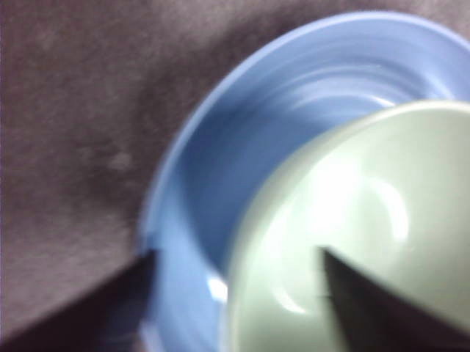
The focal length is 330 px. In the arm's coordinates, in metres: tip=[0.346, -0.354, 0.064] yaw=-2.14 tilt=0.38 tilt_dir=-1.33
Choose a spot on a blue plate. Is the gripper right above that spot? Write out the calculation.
Blue plate: pixel (343, 67)
Going straight down, the gripper lands at: (243, 256)
Offset right in the picture ≈ 0.054 m
Offset up in the picture ≈ 0.076 m
Picture right, in the arm's axes = (cos(yaw), sin(yaw)) = (cos(-2.14), sin(-2.14)) = (-0.539, -0.842)
Picture up, in the arm's axes = (-sin(yaw), cos(yaw)) = (0.842, -0.539)
Move = offset right × picture right + offset up × picture up = 0.054 × (-0.539, -0.842) + 0.076 × (0.842, -0.539) = (0.035, -0.086) m
Target = tip + move = (0.346, -0.354) + (0.035, -0.086) = (0.381, -0.440) m
Distance to move = √(0.035² + (-0.086)²) = 0.093 m
Lined up (within 0.02 m)? 0.093 ≥ 0.02, so no
